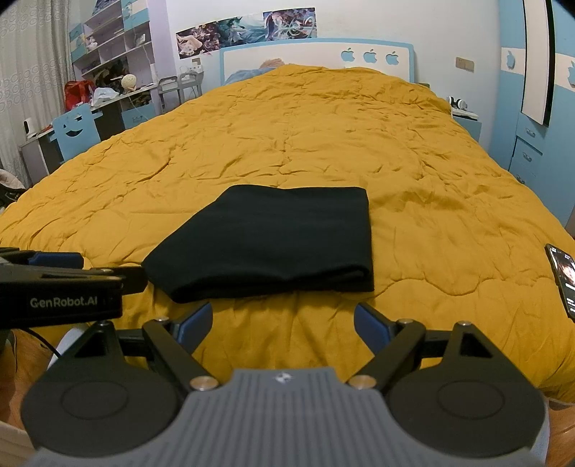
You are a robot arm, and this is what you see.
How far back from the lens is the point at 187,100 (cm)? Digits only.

189.7

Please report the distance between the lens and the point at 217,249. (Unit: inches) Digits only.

10.8

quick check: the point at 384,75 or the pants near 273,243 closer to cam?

pants near 273,243

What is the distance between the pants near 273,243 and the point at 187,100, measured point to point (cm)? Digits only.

214.6

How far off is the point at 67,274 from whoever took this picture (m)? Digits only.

0.099

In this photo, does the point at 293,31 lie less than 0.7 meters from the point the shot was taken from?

no

